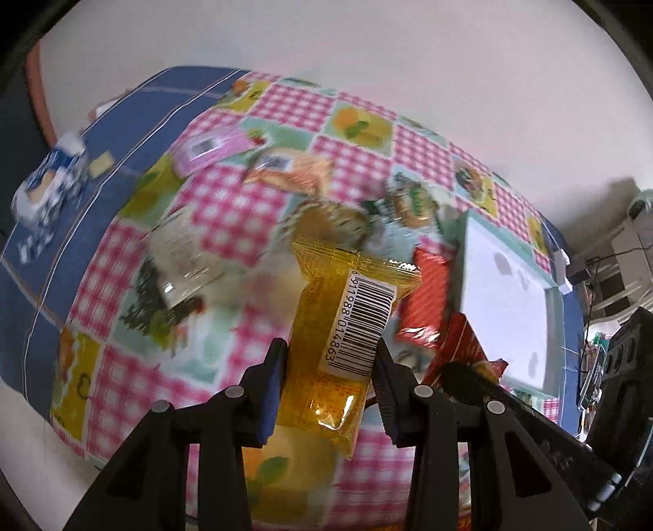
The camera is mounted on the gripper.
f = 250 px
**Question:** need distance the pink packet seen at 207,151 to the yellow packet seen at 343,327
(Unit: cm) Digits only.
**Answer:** 26.7

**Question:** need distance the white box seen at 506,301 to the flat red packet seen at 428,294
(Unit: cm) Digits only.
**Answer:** 17.5

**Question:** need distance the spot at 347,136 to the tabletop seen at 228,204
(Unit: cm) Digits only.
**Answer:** 22.9

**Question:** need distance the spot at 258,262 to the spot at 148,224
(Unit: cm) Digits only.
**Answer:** 14.0

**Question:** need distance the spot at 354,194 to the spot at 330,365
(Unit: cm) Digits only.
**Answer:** 26.3

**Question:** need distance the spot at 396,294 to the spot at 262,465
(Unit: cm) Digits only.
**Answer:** 18.9

